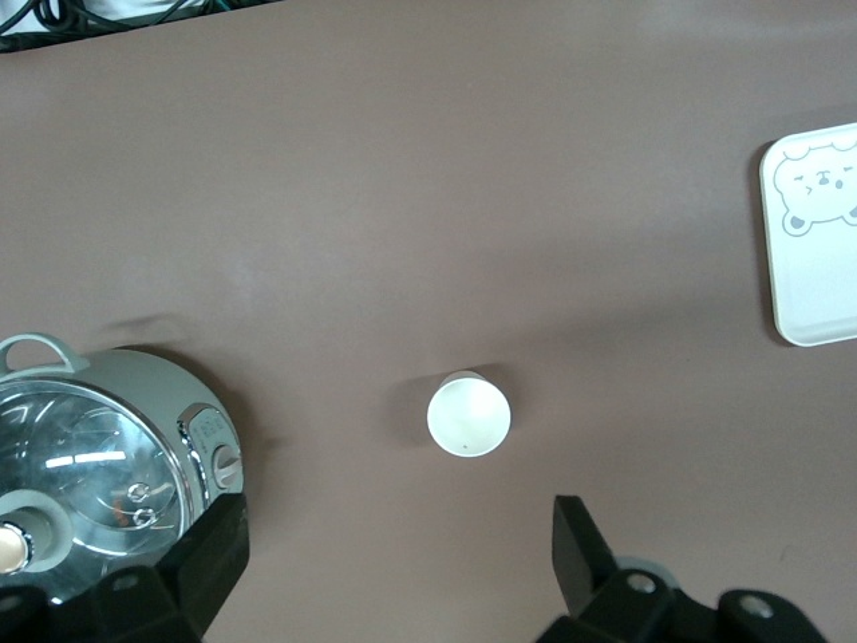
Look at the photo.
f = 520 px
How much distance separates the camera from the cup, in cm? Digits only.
48.9

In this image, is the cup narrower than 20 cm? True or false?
true

